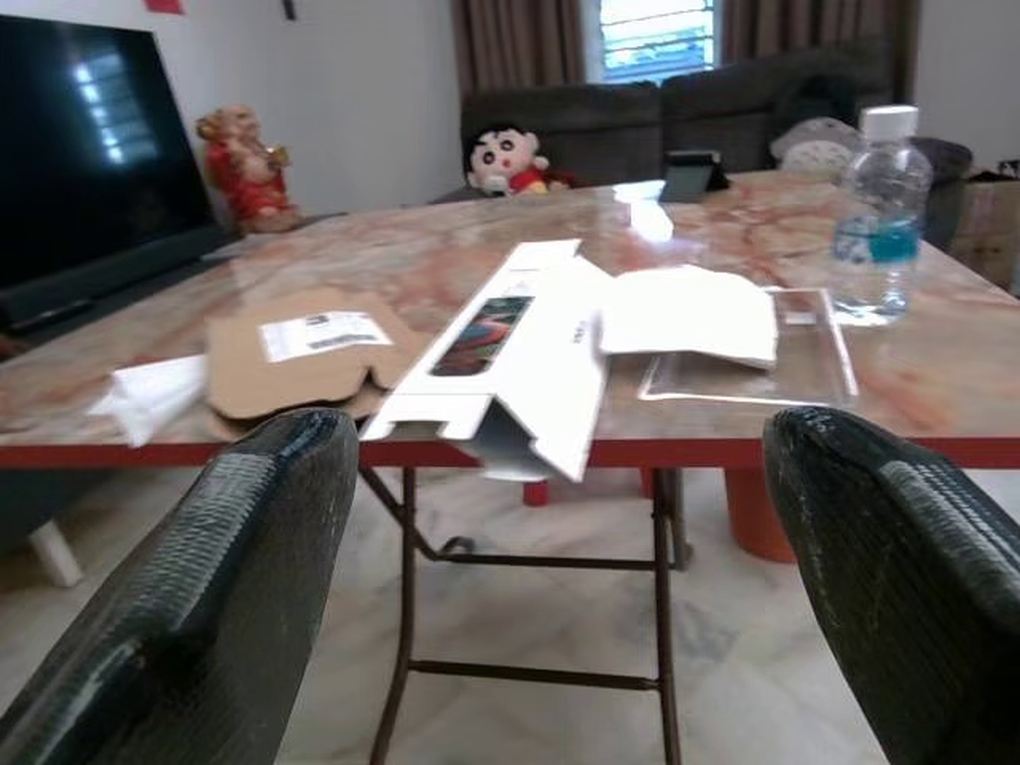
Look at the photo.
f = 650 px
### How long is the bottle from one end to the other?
0.136 metres

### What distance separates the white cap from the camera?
0.395 metres

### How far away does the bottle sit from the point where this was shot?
0.402 metres

